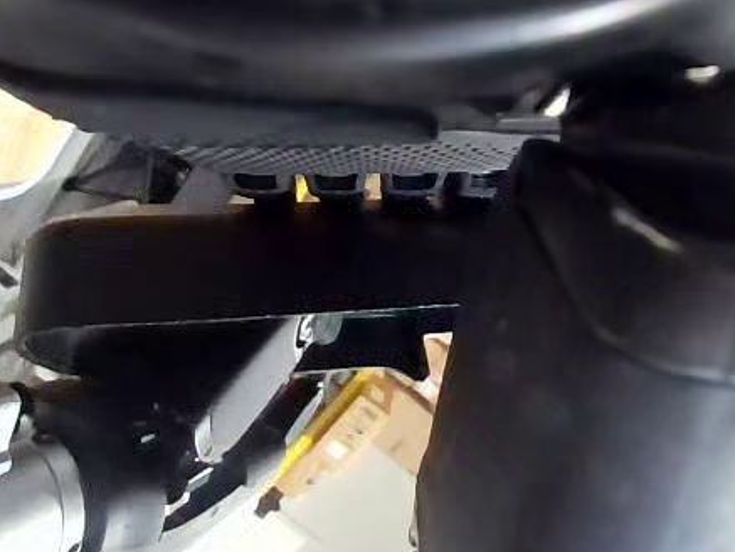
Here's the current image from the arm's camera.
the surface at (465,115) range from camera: 2 in.
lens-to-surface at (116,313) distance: 5 in.
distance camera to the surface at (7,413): 5 in.
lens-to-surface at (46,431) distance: 6 in.
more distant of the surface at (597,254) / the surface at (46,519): The surface at (46,519).
